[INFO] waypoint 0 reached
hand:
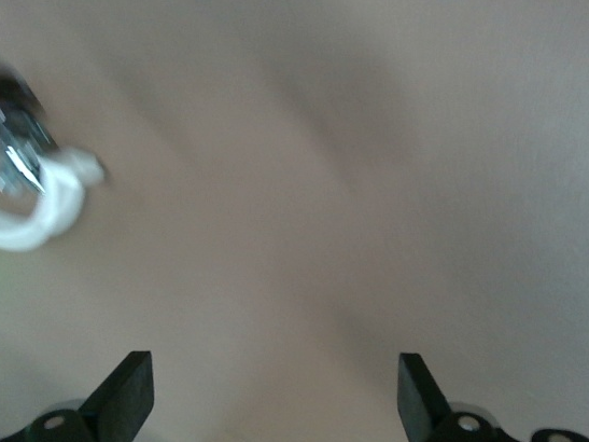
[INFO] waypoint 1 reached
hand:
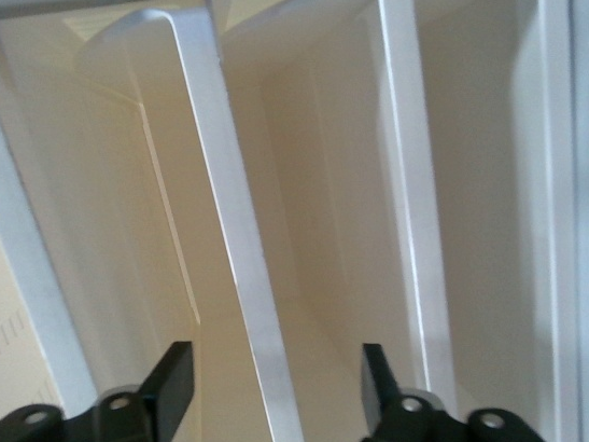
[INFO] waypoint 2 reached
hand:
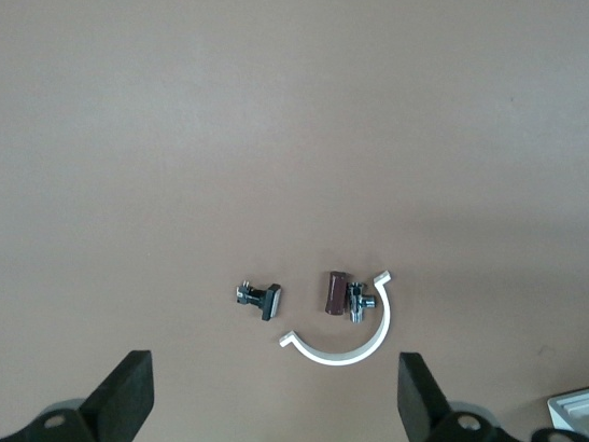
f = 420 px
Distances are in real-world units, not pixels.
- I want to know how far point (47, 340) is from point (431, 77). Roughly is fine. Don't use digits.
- Seven hundred twenty-four millimetres
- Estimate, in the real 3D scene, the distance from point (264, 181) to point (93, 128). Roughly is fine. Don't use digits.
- Two hundred sixty-nine millimetres
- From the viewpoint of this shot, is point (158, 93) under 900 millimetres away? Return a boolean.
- True
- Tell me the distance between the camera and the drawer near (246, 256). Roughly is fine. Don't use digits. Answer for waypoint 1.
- One hundred thirty-eight millimetres
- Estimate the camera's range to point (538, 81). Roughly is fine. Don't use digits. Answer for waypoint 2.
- Five hundred seventy-three millimetres
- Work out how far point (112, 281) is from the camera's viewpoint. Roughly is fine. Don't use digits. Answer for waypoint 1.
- One hundred eighty-nine millimetres
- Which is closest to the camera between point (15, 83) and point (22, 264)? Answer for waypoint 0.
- Point (15, 83)
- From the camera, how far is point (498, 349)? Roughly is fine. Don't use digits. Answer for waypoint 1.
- Two hundred twenty-eight millimetres
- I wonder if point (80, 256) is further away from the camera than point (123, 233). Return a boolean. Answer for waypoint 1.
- False
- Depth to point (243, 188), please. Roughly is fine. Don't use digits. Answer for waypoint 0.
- Two hundred fifty-two millimetres
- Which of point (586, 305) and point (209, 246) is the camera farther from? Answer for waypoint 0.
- Point (209, 246)
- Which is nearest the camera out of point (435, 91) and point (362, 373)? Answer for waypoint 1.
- Point (362, 373)
